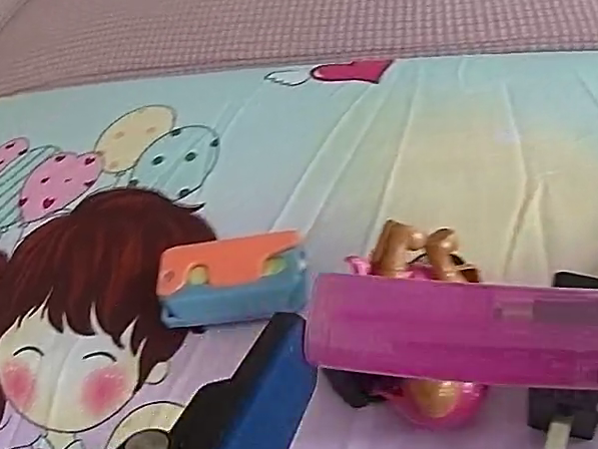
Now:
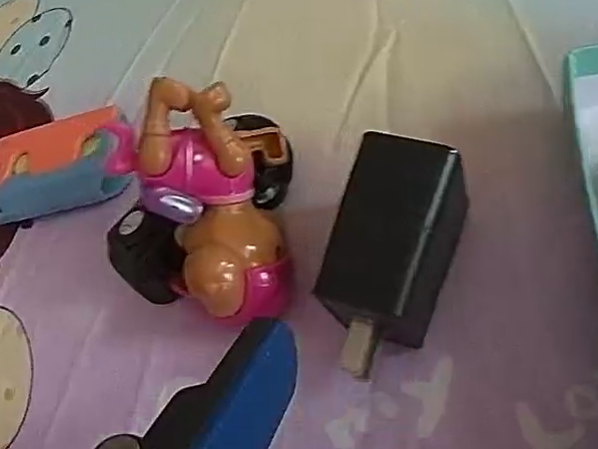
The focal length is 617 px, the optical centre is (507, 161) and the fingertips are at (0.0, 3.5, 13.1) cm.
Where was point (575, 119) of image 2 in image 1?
out of view
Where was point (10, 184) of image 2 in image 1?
[187, 293]
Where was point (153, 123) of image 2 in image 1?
[391, 260]
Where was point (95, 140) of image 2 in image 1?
[279, 261]
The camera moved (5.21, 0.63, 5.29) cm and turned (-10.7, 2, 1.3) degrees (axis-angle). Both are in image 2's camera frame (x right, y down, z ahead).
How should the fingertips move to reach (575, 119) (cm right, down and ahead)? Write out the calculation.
Same point in image 1: out of view, so can't triangulate
Estimated depth ≈ 18.7 cm
Right of the camera = (x − centre x) × depth / focal length = (575 − 507) × 18.7 / 617 = 2.1 cm
Down from the camera = (y − centre y) × depth / focal length = (119 − 161) × 18.7 / 617 = -1.3 cm
Offset = (right, down, depth) − fingertips = (2.1, -1.3, 18.7) − (0.0, 3.5, 13.1) = (2.1, -4.8, 5.6) cm
Is that point where the fingertips would close? no
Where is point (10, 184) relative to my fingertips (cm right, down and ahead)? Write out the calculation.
Same point in image 1: (187, 293)
Lens distortion: too large to triangulate
Estimated depth ≈ 18.8 cm
Right of the camera ≈ -20.0 cm
Down from the camera ≈ 1.0 cm
Offset = (right, down, depth) − fingertips = (-20.0, 1.0, 18.8) − (0.0, 3.5, 13.1) = (-20.0, -2.5, 5.7) cm
Is that point where the fingertips would close? no
